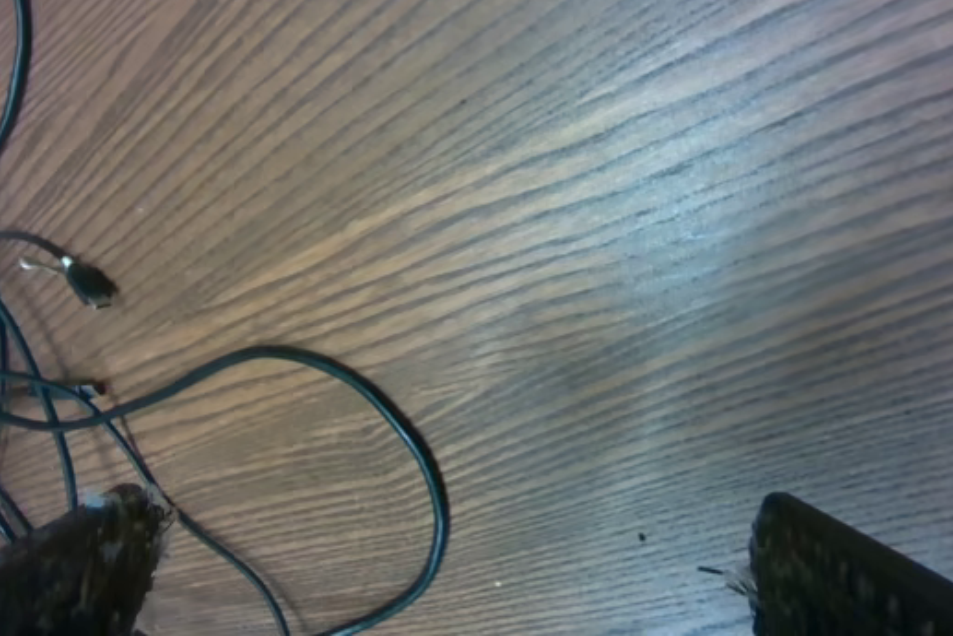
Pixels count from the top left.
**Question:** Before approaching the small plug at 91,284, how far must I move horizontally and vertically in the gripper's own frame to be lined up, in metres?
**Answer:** Left: 0.179 metres / down: 0.039 metres

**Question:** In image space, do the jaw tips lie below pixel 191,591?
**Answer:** No

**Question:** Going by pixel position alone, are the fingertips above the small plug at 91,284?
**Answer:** No

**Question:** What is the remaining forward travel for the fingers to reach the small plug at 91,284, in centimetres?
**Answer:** ~18.8 centimetres

